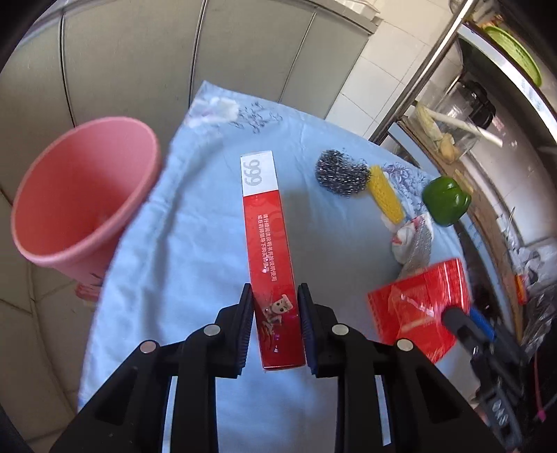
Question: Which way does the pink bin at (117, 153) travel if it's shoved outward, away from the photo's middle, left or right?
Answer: Left

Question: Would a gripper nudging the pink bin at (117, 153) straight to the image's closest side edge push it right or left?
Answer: Left

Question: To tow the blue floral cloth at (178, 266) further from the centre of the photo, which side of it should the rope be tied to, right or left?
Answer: Left

